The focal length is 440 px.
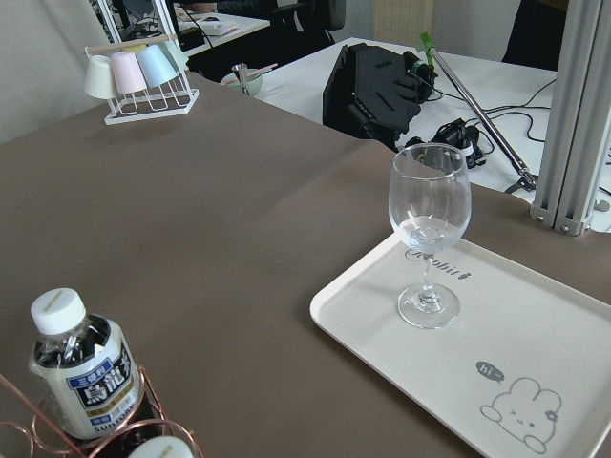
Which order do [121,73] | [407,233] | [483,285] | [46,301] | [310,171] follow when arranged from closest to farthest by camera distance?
[46,301] < [407,233] < [483,285] < [310,171] < [121,73]

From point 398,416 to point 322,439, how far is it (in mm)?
76

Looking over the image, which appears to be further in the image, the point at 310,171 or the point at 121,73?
the point at 121,73

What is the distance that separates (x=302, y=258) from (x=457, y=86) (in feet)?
2.320

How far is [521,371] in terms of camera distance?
1.433ft

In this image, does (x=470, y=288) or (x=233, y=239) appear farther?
(x=233, y=239)

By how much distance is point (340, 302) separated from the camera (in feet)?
1.790

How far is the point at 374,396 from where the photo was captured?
1.456 ft

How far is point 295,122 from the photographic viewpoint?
96.9 centimetres

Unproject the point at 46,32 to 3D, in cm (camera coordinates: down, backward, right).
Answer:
(-70.1, -158.0, -93.6)

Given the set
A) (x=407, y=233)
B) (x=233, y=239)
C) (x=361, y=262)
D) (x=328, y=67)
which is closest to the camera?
(x=407, y=233)

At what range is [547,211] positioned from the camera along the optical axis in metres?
0.577

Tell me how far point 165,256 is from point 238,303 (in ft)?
0.563

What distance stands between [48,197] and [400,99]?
75.6 cm

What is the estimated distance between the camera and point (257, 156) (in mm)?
877

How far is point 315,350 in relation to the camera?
0.498 meters

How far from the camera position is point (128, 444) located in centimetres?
36.2

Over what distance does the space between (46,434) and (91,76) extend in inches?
34.08

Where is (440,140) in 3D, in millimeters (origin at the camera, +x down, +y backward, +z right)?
(-159, -806, 244)

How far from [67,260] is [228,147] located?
0.383 metres

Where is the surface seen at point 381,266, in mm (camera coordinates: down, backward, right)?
(52, -582, 98)

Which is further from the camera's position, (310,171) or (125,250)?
(310,171)

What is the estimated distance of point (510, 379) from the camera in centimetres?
43.3
